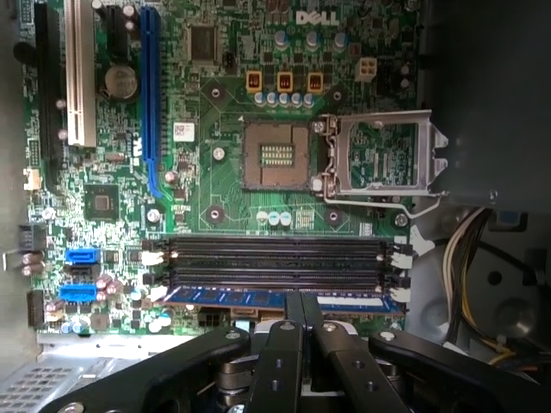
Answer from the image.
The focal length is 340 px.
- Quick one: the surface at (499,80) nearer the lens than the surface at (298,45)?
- Yes.
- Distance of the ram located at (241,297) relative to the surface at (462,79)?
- Around 6.7 inches, point to point.
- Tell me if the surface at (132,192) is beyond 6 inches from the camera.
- Yes.
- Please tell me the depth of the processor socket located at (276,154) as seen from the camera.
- 8.3 inches or so.
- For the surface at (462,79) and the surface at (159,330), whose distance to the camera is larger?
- The surface at (159,330).
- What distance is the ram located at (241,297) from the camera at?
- It's 7.9 inches away.
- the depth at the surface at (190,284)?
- That's 8.4 inches.
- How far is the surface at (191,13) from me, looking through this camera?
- Roughly 8.1 inches from the viewpoint.
